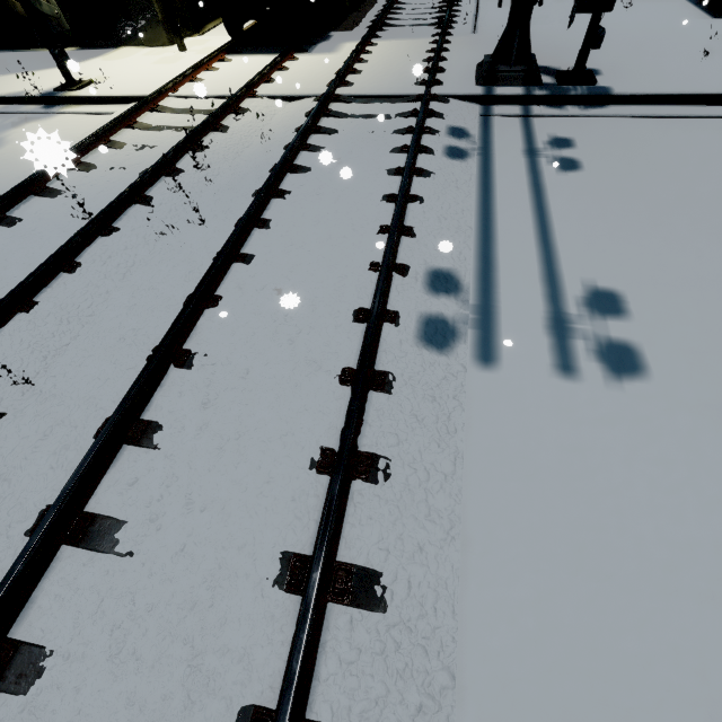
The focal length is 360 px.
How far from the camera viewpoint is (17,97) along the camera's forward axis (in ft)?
31.0

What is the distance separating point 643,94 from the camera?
6.93 m

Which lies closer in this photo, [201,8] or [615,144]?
[615,144]

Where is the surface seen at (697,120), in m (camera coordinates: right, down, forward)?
(6.25, -4.47, 6.70)

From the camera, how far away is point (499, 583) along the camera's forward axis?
8.46 feet

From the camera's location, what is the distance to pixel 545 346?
150 inches

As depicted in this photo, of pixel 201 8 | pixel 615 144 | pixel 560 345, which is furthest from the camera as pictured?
pixel 201 8

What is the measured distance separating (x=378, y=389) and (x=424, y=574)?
60.2 inches

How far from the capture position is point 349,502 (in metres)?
2.82

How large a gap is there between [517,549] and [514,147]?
6.71 m

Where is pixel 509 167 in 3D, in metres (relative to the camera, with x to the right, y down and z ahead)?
(2.50, -3.27, 6.09)

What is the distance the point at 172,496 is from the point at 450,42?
12.5 meters

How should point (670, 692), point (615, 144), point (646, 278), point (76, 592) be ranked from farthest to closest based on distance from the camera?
point (615, 144)
point (646, 278)
point (76, 592)
point (670, 692)

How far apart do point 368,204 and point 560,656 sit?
5319 mm

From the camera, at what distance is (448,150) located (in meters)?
6.28

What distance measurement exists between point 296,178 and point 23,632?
6.09m

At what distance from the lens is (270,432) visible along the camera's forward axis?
10.7 feet

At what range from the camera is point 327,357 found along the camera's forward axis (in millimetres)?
3680

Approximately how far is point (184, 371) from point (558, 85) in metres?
8.97

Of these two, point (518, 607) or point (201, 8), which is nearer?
point (518, 607)

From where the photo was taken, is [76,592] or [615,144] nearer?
[76,592]

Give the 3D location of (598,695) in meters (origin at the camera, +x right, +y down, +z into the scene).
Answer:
(1.45, 2.04, 2.21)

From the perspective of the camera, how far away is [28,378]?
12.5 feet
